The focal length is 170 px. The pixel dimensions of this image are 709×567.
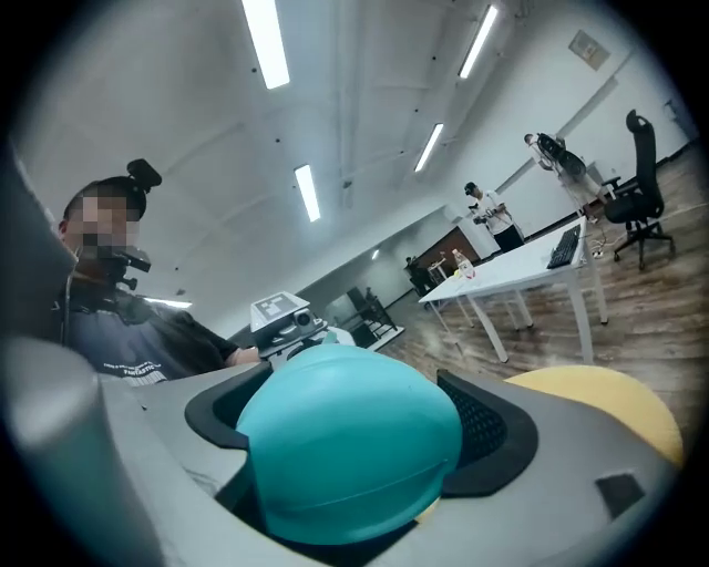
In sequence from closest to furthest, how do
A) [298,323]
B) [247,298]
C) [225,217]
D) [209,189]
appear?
1. [298,323]
2. [209,189]
3. [225,217]
4. [247,298]

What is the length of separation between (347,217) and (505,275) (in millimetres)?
5020

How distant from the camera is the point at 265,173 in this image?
2784 millimetres

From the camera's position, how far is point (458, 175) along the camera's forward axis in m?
4.366

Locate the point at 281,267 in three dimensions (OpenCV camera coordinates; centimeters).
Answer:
(-220.6, -50.5, 501.9)

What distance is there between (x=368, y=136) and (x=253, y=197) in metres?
2.882

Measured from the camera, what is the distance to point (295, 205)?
13.268ft

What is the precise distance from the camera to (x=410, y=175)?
4.918 m

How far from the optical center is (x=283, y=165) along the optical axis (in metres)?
2.838

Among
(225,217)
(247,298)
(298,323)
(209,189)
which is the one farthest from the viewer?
(247,298)

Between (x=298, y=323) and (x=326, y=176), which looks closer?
(x=298, y=323)

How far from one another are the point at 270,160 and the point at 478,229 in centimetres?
662.7

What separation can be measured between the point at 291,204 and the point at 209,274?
309.2 centimetres

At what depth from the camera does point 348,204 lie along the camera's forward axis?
16.461ft

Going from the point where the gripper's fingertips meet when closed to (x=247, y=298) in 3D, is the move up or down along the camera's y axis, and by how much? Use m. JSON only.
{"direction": "down", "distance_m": 0.399}

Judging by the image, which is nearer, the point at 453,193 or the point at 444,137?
the point at 444,137

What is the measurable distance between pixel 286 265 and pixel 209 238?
2.306 m

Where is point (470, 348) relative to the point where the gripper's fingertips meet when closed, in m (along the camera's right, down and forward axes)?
(1.631, 0.841, 1.852)

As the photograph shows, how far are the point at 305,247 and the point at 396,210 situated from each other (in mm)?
3387

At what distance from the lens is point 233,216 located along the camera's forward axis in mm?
3221

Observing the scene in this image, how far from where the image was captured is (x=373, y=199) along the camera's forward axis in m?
5.457

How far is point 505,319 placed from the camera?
1.874 meters

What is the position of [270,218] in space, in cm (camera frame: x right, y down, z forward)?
(-211.8, -168.7, 396.0)

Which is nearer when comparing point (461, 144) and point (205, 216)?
point (205, 216)

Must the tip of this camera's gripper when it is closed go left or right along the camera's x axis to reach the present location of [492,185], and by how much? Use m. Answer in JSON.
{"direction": "right", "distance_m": 3.908}

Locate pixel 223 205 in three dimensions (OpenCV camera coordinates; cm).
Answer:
(-270.9, -164.2, 282.7)

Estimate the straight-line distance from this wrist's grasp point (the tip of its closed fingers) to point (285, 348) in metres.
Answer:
0.181
